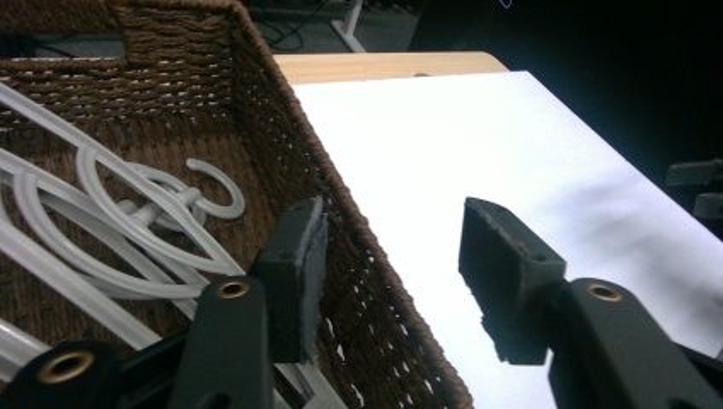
Where along the depth axis is point (265, 288), counting from the camera?
roughly 7.1 centimetres
Let me know the depth of point (566, 21).
roughly 134.6 centimetres
Is the camera closer to point (440, 276) than to point (278, 176)?
no
Which one is closer to the lens, point (679, 331) or point (473, 46), in this image?
point (679, 331)
What is the distance between the camera and point (565, 149)?
roughly 57.6 centimetres
Estimate the distance that separates point (265, 288) and point (679, 331).
roughly 51.8 centimetres
How far is point (440, 276) located from point (565, 149)?
roughly 36.4 centimetres
